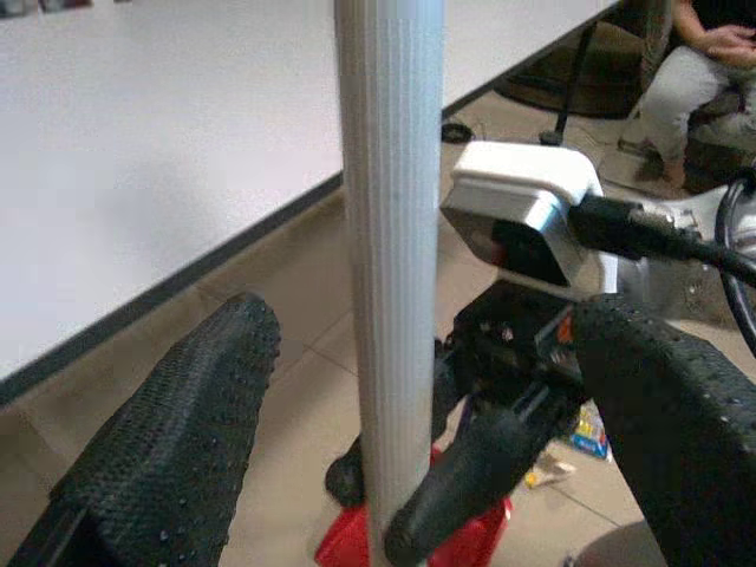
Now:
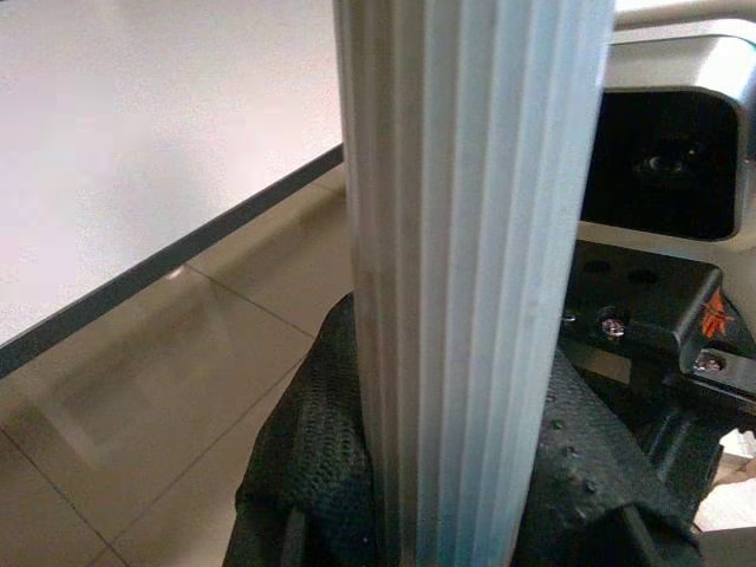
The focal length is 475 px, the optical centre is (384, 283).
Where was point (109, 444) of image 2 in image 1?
hidden
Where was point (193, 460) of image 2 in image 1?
hidden
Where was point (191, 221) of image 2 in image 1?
[212, 240]
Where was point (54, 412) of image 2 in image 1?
[49, 424]
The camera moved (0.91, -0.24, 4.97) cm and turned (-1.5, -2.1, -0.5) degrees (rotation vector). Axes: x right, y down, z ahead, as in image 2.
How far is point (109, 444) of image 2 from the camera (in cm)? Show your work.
In image 1: hidden, so can't triangulate
Depth ≈ 89.3 cm
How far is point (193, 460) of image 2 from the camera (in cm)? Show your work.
In image 1: hidden, so can't triangulate
Depth ≈ 88.7 cm
